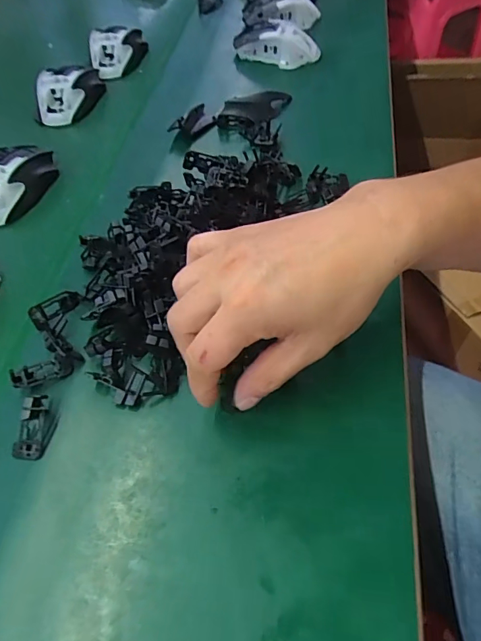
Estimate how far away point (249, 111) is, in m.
0.520
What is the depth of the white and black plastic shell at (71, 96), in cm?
56.7
